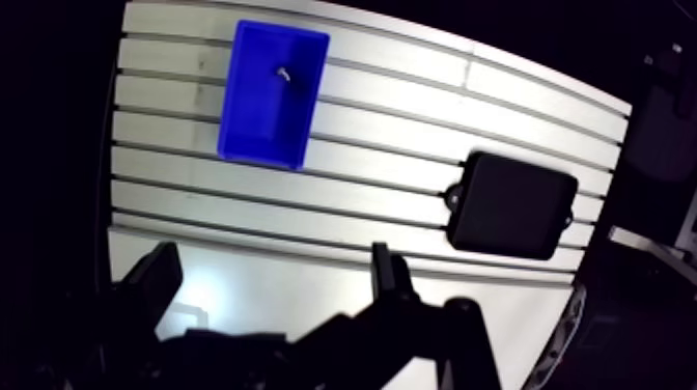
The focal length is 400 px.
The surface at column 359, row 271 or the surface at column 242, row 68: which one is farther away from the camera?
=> the surface at column 359, row 271
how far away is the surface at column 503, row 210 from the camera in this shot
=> 57.3 centimetres
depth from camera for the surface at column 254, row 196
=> 53.7 centimetres
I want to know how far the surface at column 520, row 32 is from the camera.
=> 133.4 centimetres
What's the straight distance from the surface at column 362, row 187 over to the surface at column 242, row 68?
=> 22.5 centimetres
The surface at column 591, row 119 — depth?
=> 54.0 centimetres
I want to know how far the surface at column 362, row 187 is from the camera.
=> 54.4 centimetres
